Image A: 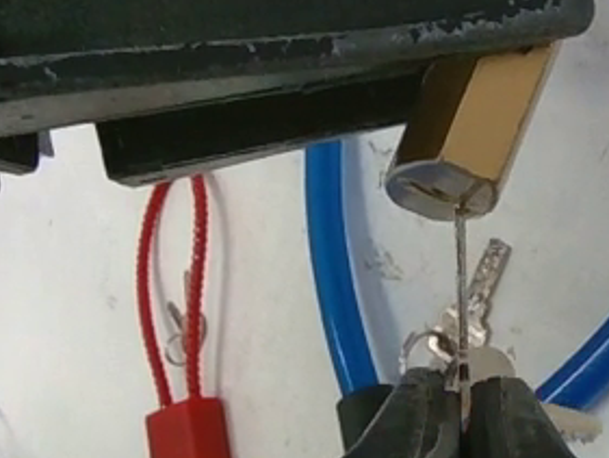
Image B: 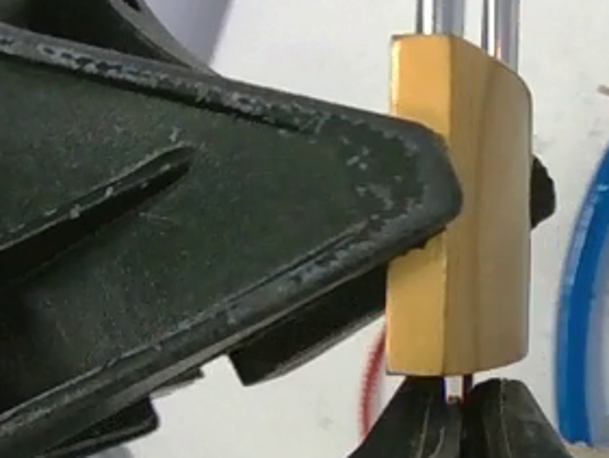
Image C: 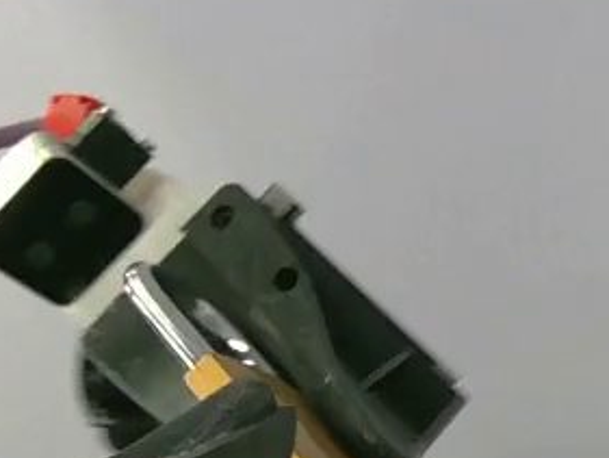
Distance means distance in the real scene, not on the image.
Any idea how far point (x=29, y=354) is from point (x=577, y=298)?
About 18.3 inches
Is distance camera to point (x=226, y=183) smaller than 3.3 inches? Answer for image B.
No
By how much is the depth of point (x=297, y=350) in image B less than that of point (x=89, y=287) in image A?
11.9 inches
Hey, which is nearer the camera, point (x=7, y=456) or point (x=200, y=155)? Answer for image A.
Point (x=200, y=155)
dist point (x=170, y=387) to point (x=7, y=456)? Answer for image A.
About 7.7 inches
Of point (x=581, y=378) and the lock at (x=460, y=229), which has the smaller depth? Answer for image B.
The lock at (x=460, y=229)
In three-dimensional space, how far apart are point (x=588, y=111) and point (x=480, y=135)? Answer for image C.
About 3.9 inches
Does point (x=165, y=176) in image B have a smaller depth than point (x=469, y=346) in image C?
Yes
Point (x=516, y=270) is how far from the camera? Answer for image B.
About 5.6 inches
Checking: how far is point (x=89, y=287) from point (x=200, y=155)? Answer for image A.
About 13.0 inches
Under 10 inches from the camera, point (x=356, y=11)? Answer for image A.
Yes
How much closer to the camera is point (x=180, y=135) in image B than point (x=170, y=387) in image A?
11.5 inches
